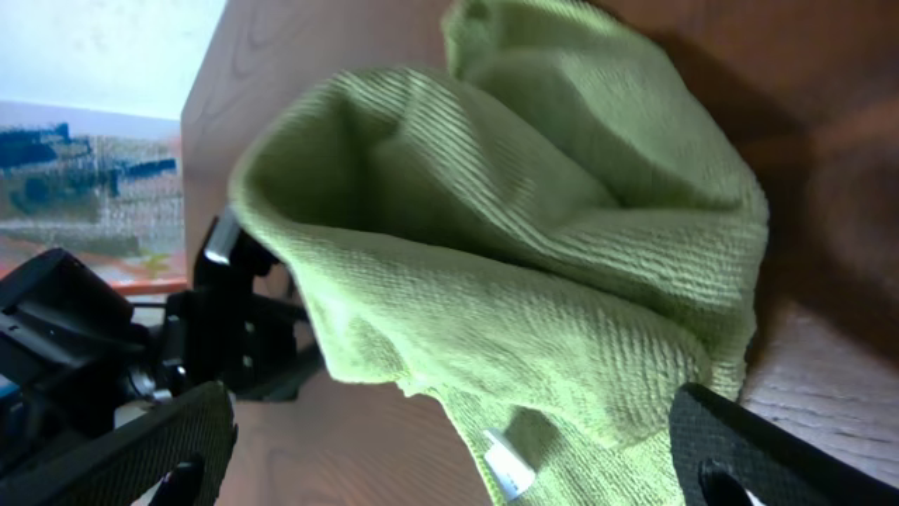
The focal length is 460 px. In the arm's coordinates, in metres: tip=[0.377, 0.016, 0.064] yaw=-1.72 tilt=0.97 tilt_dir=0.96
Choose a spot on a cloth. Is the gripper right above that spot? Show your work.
Cloth: pixel (503, 205)
Spot straight below the gripper: (555, 383)
Error right in the picture ≈ -0.011 m
Error up in the picture ≈ 0.045 m
Picture right, in the arm's axes = (cos(yaw), sin(yaw)) = (cos(-1.72), sin(-1.72)) = (-0.149, -0.989)
Picture up, in the arm's axes = (-sin(yaw), cos(yaw)) = (0.989, -0.149)
Move = error right × picture right + error up × picture up = -0.011 × (-0.149, -0.989) + 0.045 × (0.989, -0.149) = (0.046, 0.004) m
Target = tip + move = (0.377, 0.016) + (0.046, 0.004) = (0.423, 0.020) m
Length of the move = √(0.046² + 0.004²) = 0.046 m
Lined up (within 0.02 m)? 0.046 ≥ 0.02, so no
